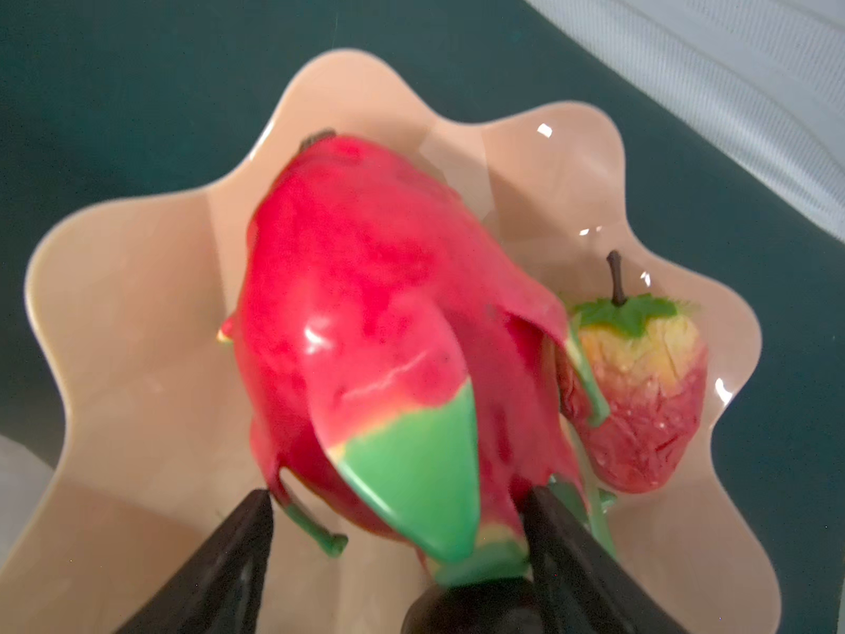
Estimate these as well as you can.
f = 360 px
Query: After mirroring the image horizontally, which of the two has the larger x coordinate, the strawberry located at (641,395) or the dragon fruit located at (367,329)?
Result: The dragon fruit.
Query: If this photo were mirrored side-to-side, on which side of centre would the strawberry located at (641,395) be: left or right?
Result: Left.
